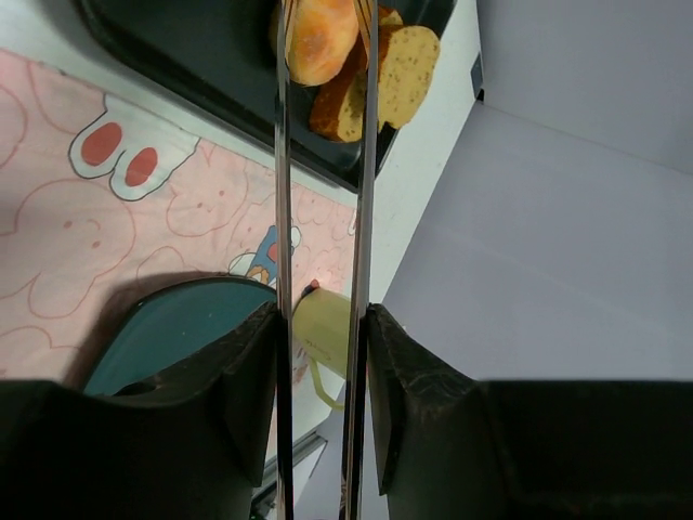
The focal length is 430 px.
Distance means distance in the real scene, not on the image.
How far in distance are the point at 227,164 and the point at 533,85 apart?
60.7 cm

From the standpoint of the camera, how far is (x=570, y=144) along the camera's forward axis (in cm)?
76.3

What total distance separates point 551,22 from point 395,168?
0.893 ft

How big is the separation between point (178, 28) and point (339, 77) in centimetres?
14.1

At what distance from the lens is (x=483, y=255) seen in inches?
31.80

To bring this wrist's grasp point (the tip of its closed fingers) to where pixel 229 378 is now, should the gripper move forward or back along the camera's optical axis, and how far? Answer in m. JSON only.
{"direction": "back", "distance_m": 0.066}

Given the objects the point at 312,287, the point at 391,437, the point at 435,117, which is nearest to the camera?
the point at 391,437

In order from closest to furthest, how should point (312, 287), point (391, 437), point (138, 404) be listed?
point (138, 404) → point (391, 437) → point (312, 287)

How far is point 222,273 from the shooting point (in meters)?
0.324

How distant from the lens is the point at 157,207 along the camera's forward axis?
0.241m

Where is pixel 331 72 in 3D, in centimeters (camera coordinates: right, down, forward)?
(-0.4, -12.4, 27.4)

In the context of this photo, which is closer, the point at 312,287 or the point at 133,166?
the point at 133,166

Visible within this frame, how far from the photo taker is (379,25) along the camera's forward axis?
31.1 centimetres

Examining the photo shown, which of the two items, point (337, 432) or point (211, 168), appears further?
point (337, 432)

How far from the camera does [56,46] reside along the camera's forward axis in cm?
16.3

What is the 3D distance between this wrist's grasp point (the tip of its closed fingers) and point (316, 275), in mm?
334

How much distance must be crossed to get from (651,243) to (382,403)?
806 millimetres

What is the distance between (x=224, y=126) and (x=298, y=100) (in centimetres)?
7.5

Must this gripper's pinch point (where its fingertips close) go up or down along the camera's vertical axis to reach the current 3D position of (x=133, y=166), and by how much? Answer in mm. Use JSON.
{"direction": "up", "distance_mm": 67}

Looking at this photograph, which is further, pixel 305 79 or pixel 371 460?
pixel 371 460

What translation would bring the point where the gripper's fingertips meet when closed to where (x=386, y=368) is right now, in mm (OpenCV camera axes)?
(15, 5, -60)

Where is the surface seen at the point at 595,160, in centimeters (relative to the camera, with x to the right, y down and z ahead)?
(45.5, -18.3, 74.7)

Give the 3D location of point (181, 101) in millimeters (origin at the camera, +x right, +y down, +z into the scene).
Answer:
(-83, -86, 223)

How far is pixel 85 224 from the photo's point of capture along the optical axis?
8.10 inches

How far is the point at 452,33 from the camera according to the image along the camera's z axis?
0.513m

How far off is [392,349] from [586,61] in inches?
25.52

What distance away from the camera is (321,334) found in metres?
0.452
